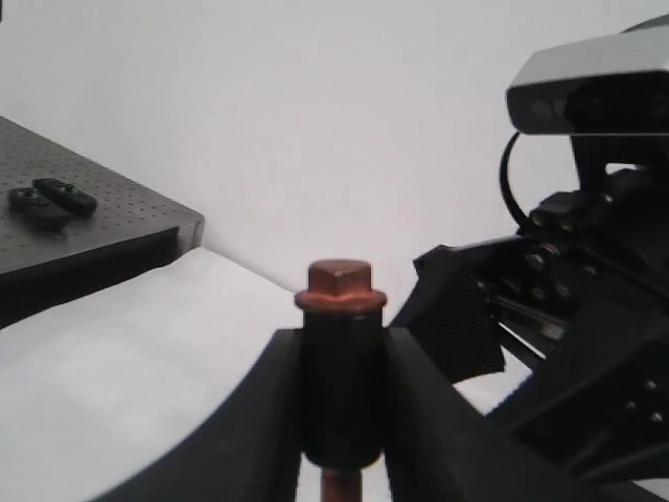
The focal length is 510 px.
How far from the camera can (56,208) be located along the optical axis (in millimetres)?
687

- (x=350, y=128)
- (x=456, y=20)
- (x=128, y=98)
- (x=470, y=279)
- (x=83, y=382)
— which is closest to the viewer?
(x=470, y=279)

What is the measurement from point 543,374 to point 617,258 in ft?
0.160

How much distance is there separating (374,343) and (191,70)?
756 millimetres

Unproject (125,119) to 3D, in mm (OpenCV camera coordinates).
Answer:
(-347, -181, 863)

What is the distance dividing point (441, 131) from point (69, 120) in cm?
66.3

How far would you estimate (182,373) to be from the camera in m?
0.596

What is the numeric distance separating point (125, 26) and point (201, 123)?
0.191 meters

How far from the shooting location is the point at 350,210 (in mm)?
735

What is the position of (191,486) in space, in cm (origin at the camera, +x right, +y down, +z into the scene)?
(-1.7, 3.0, 6.1)

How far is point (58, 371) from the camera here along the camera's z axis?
21.40 inches

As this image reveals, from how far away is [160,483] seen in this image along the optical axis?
0.203 ft

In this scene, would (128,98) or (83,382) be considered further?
(128,98)

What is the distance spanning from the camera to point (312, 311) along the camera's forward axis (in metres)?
0.108

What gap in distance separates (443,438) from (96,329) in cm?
63.5

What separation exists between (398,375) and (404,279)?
2.113 ft

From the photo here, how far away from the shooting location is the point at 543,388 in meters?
0.153

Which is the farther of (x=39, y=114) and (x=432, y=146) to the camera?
(x=39, y=114)

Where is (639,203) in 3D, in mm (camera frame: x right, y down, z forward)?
(104, -9, 178)

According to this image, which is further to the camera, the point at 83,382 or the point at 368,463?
the point at 83,382

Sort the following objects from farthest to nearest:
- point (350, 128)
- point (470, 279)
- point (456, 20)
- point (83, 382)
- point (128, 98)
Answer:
point (128, 98) → point (350, 128) → point (456, 20) → point (83, 382) → point (470, 279)

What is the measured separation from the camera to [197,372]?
603 millimetres

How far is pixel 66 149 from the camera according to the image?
0.942 m
